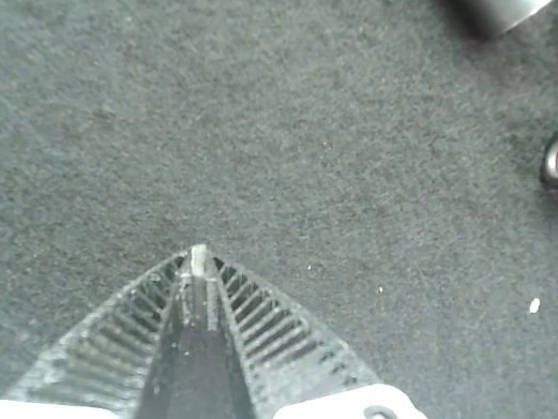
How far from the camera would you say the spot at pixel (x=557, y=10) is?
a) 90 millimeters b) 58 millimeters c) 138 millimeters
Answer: c) 138 millimeters
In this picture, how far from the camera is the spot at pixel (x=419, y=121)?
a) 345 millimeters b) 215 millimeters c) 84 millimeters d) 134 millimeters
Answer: d) 134 millimeters
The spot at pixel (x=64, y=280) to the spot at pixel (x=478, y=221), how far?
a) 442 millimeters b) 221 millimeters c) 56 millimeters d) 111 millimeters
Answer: d) 111 millimeters
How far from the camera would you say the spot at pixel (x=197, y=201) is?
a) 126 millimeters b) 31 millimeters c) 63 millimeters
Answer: a) 126 millimeters
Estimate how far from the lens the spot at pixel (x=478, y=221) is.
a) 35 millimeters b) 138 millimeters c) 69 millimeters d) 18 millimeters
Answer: b) 138 millimeters
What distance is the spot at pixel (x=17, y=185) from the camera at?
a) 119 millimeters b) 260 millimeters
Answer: a) 119 millimeters
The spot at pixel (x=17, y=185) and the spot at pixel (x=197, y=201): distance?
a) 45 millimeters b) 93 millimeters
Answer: a) 45 millimeters
